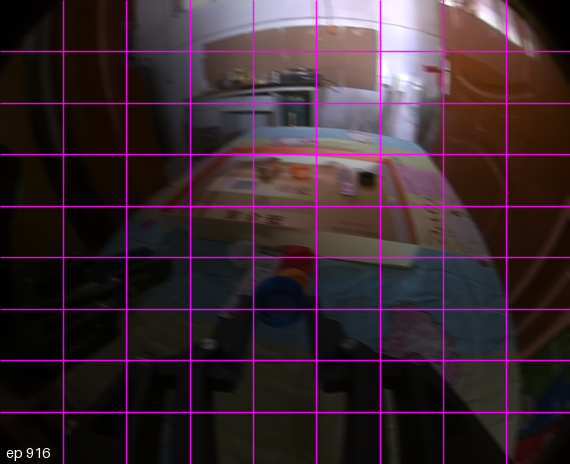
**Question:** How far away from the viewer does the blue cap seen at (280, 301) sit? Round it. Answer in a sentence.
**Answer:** I'd say 0.13 meters.

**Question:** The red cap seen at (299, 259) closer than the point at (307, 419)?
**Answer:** No.

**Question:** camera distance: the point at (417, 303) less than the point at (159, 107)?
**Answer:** Yes.

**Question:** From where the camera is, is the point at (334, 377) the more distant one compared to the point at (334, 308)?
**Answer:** No.

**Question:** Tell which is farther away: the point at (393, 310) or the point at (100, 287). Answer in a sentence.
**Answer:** My answer is the point at (393, 310).

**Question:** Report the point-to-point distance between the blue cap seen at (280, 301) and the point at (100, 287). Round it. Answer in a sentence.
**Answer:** They're about 0.11 meters apart.

